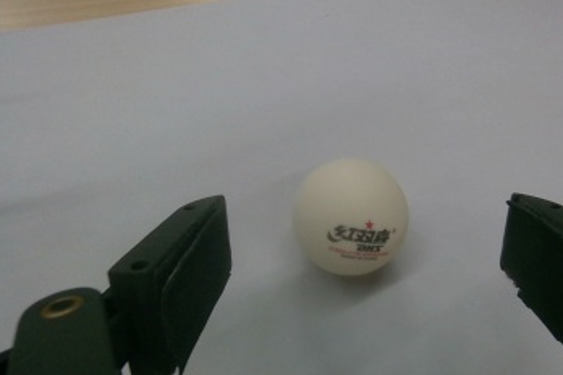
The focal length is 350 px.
the white ball - width = 4 cm
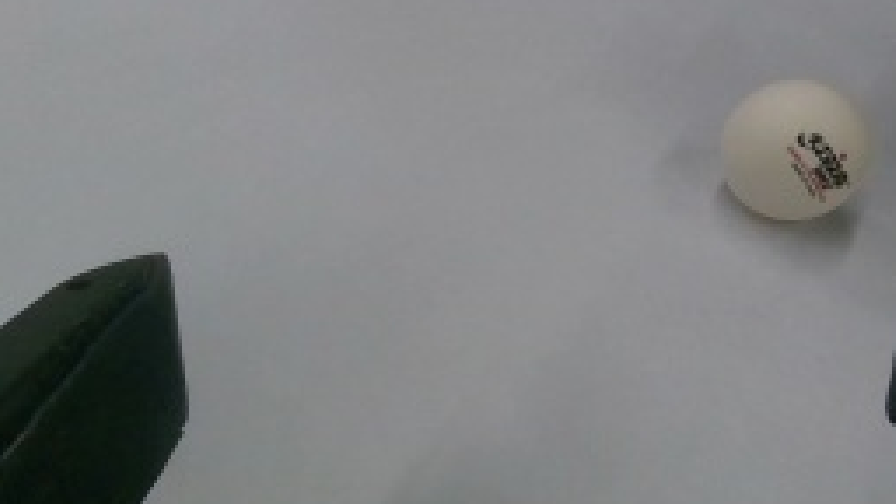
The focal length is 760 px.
the white ping-pong ball - width = 4 cm
